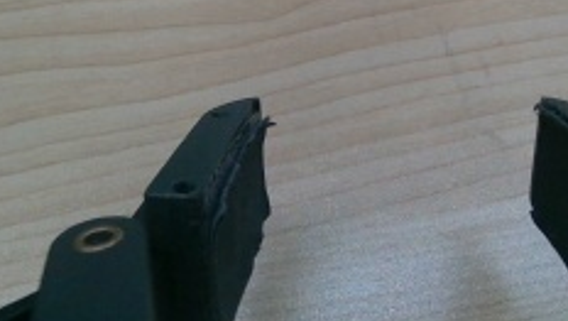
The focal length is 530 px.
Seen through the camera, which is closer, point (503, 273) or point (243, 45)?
point (503, 273)

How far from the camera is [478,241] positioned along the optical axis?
0.126 meters

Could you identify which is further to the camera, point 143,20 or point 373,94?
point 143,20

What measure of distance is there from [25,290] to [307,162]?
7.2 cm

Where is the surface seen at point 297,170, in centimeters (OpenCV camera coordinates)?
(0.4, 0.2, 14.0)

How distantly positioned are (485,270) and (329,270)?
37mm

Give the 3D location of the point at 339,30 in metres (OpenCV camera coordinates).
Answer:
(0.017, -0.040, 0.160)

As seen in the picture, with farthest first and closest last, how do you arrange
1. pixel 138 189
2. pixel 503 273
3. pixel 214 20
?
pixel 214 20, pixel 138 189, pixel 503 273

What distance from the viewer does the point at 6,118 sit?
0.517ft

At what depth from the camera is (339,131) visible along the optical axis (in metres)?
0.144

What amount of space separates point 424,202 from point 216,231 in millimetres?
73

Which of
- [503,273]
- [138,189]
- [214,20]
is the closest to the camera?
[503,273]

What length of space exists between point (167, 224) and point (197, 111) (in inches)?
3.29

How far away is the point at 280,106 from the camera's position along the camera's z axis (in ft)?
0.491

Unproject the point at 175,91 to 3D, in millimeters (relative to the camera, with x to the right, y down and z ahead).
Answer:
(-31, -20, 156)

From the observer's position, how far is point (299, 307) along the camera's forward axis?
0.125 meters

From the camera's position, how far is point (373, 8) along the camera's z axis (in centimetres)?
16.3

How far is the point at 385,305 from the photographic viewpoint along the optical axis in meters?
0.123

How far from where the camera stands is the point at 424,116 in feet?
0.471

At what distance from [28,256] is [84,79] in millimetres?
52

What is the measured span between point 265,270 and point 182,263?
5.8 centimetres

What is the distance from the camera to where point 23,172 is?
0.488 feet
